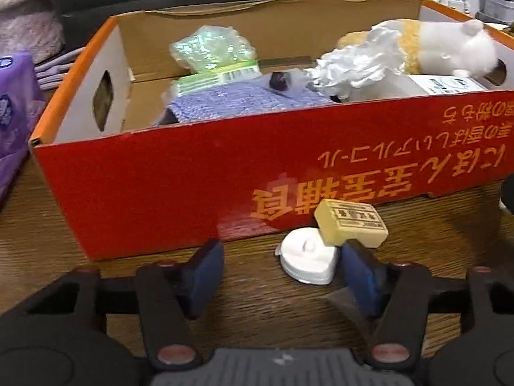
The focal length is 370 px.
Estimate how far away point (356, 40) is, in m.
0.282
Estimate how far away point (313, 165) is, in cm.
16.2
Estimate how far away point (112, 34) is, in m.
0.276
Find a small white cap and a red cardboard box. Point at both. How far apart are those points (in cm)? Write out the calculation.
Small white cap: at (309, 261), depth ≈ 15.8 cm
Red cardboard box: at (132, 185), depth ≈ 14.1 cm
Offset in the image plane ≈ 8.1 cm
Depth offset = 15.8 − 14.1 = 1.7 cm
Distance = √(offset in the image plane² + depth offset²) = √(8.1² + 1.7²) = 8.3 cm
